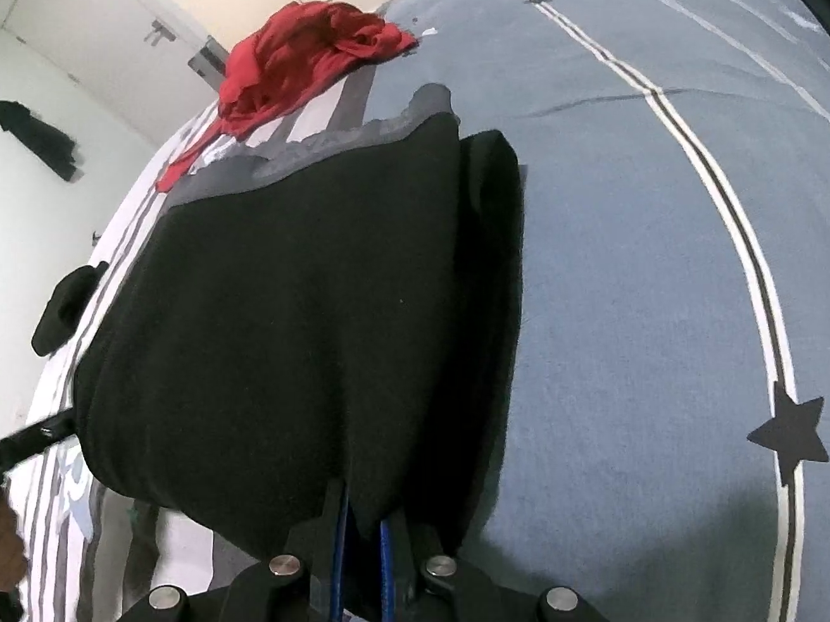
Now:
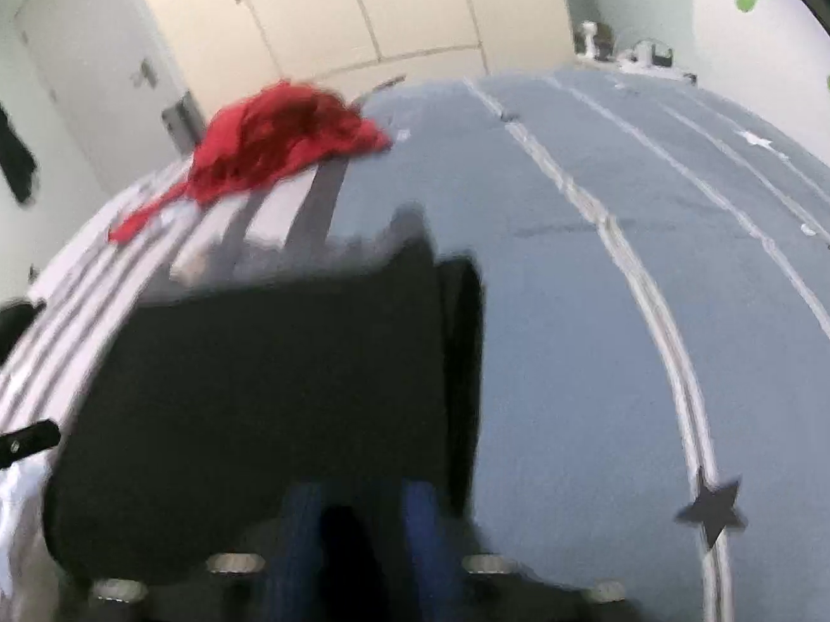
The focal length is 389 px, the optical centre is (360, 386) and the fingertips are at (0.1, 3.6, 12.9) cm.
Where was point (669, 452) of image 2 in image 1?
[742, 352]
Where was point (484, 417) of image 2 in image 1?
[525, 316]
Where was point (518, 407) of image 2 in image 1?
[570, 303]
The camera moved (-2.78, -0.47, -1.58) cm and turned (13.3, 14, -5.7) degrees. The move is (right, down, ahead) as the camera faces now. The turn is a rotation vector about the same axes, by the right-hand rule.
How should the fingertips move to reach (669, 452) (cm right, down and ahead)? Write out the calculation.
Same point in image 1: (742, 352)
Lens distortion: too large to triangulate
Estimated depth ~ 13.8 cm
Right of the camera ~ 14.5 cm
Down from the camera ~ 3.1 cm
From the fingertips = (right, down, depth) - fingertips = (14.5, 3.1, 13.8) - (0.1, 3.6, 12.9) = (14.4, -0.5, 0.9) cm
Between the fingers? no
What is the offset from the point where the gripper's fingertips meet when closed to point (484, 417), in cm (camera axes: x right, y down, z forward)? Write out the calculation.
Same point in image 1: (525, 316)
Lens distortion: too large to triangulate
Estimated depth ~ 18.1 cm
Right of the camera ~ 6.0 cm
Down from the camera ~ 1.5 cm
From the fingertips = (right, down, depth) - fingertips = (6.0, 1.5, 18.1) - (0.1, 3.6, 12.9) = (5.9, -2.1, 5.2) cm
Between the fingers? no
